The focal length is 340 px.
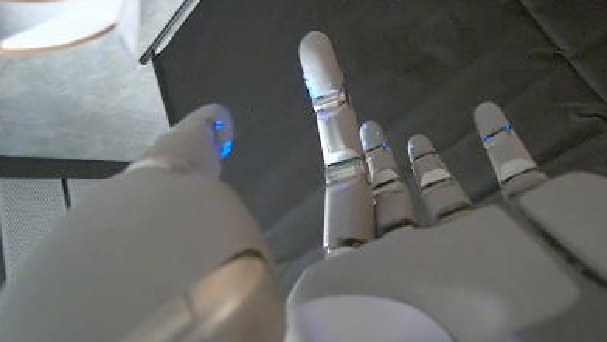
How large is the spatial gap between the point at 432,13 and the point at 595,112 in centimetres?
28.2

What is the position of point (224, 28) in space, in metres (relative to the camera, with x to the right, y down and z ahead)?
(-0.186, -0.316, 0.842)

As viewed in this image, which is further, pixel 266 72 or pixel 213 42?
pixel 213 42

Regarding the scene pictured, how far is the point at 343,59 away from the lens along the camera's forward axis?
2.121ft

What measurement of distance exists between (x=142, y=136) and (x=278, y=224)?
3.141 feet

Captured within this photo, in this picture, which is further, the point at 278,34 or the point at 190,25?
the point at 190,25

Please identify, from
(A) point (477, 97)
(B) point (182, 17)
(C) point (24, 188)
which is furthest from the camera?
(C) point (24, 188)

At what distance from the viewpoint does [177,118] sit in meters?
0.914

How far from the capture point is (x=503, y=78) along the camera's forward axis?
0.487 meters

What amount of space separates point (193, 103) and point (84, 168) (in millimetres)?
775

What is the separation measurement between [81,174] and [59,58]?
508 mm

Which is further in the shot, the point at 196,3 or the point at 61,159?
the point at 61,159

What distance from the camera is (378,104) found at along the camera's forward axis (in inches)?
23.65

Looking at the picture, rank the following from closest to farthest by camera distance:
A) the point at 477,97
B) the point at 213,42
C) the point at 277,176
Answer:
the point at 477,97
the point at 277,176
the point at 213,42

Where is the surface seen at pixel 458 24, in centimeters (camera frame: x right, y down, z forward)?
(25.7, -22.3, 53.0)

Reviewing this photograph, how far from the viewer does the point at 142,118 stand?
4.435ft

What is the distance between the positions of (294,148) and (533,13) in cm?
46.2

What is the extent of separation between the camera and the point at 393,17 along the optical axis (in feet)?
1.949

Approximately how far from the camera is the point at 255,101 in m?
0.767

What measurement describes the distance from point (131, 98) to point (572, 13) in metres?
1.245

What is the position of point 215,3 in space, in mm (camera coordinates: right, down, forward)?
(-215, -383, 869)

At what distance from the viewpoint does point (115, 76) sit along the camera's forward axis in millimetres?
1130

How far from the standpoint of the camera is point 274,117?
0.735 meters
